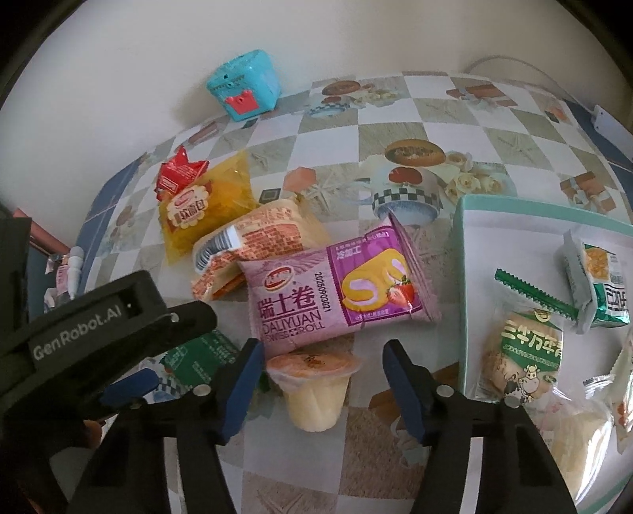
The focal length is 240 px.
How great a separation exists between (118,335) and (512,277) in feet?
0.61

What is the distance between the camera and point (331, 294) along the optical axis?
0.382 ft

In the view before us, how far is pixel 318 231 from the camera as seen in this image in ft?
0.48

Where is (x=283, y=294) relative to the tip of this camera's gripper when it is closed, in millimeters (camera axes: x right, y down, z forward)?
(-20, -28, -6)

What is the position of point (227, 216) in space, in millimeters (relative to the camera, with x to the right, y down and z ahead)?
(-73, -48, 176)

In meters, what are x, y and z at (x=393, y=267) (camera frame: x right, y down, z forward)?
(0.036, -0.005, 0.116)

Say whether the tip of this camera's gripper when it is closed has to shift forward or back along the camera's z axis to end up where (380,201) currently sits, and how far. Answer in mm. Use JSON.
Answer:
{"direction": "forward", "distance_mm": 41}

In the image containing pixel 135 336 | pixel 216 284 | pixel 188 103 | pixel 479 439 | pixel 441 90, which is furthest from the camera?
pixel 188 103

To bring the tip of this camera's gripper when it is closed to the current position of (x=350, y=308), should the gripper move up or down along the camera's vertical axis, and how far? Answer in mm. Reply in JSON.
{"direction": "up", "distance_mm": 22}

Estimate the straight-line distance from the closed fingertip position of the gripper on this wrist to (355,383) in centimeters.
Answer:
3.1

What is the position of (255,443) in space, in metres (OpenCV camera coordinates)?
(-0.043, 0.109, 0.129)

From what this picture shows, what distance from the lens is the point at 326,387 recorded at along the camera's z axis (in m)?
0.10

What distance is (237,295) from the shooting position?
174 millimetres

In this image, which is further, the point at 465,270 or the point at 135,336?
the point at 465,270

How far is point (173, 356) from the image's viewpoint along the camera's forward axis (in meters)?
0.14

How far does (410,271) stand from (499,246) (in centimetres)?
7.7

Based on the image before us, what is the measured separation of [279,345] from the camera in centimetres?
12.7

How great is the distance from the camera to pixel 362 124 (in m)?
0.21

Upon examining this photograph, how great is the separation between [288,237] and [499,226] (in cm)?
14.3

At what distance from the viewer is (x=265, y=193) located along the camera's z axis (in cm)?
20.6

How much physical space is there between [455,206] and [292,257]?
0.12 meters

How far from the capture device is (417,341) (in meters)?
0.13

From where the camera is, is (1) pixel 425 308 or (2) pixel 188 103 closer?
(1) pixel 425 308

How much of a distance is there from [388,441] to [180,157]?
33.6 cm

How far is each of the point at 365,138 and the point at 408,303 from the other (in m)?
0.17

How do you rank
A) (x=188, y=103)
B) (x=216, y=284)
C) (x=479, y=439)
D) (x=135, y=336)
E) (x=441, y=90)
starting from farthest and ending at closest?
(x=188, y=103) → (x=441, y=90) → (x=216, y=284) → (x=479, y=439) → (x=135, y=336)

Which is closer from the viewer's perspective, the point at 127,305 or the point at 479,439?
the point at 127,305
